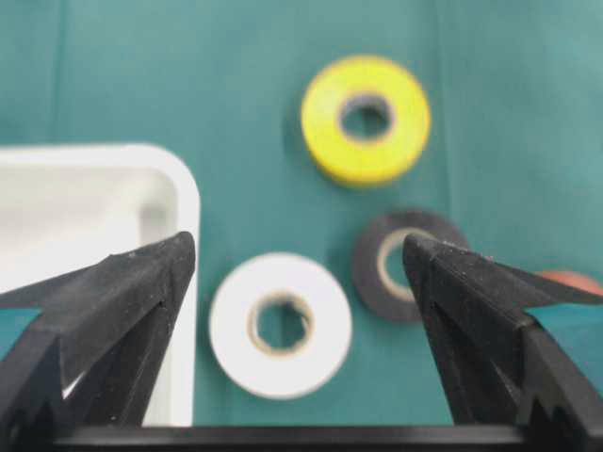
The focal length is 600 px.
The distance from the camera to the white tape roll is thirty-three centimetres.
The real-world width of the white tape roll is close to eight centimetres.
